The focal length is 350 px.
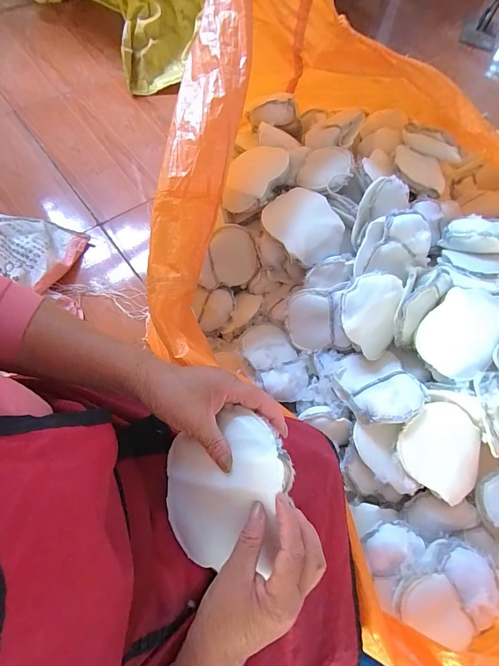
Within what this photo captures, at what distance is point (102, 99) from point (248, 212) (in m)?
0.934

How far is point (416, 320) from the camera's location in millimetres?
657

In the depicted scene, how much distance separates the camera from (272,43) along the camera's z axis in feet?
2.445

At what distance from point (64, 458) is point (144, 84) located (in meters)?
1.416

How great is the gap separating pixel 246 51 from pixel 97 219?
65.8 cm

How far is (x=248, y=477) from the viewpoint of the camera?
32.7 centimetres

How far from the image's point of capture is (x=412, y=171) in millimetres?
899

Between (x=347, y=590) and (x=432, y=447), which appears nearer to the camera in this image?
(x=347, y=590)

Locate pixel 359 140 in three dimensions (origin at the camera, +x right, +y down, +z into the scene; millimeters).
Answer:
(297, -522, 939)

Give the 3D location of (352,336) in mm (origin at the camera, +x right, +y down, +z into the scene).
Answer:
(188, 7, 631)

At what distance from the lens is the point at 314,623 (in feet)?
1.350

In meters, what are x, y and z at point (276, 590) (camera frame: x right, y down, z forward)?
(0.021, 0.202, 0.272)

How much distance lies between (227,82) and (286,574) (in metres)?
0.694

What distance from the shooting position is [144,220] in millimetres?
1076

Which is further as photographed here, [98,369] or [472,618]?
[472,618]

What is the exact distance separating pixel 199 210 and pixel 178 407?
1.340 feet

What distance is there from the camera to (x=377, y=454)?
626 mm

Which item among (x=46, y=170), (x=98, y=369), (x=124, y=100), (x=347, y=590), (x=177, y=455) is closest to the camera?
(x=98, y=369)

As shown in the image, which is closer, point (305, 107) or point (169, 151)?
point (169, 151)

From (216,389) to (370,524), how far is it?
1.505 ft

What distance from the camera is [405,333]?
668 mm

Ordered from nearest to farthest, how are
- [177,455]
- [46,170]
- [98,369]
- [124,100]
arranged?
[98,369] → [177,455] → [46,170] → [124,100]

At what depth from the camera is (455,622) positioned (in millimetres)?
546
